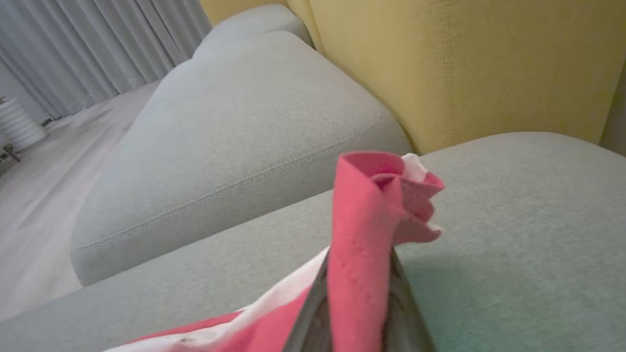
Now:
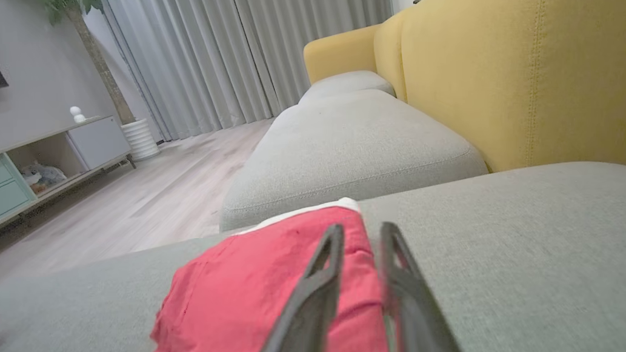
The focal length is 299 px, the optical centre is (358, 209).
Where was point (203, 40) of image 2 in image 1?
out of view
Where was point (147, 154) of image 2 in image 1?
[31, 141]
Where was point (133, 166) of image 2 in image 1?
[16, 160]
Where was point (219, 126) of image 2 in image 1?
[114, 92]
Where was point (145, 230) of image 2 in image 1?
[35, 245]
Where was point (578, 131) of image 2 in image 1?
[506, 87]
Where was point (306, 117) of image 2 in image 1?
[188, 82]
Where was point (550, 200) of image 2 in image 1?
[469, 231]
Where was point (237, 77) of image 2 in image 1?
[122, 27]
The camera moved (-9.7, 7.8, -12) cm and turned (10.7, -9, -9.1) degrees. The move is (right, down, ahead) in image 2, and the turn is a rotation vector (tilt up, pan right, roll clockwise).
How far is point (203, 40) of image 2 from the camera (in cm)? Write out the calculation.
In image 1: out of view, so can't triangulate
Estimated depth: about 310.5 cm
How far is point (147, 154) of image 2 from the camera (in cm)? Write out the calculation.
In image 1: (31, 141)
Lens distortion: too large to triangulate
Estimated depth: about 284.8 cm
